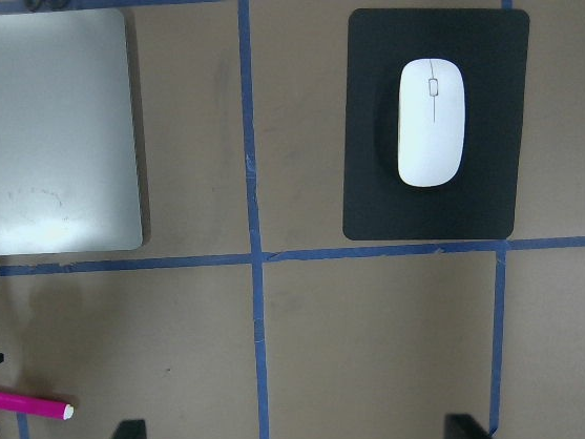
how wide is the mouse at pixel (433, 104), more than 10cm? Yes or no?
No.

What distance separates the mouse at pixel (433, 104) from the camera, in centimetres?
42.9cm.

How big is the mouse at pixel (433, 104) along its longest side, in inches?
4.4in.

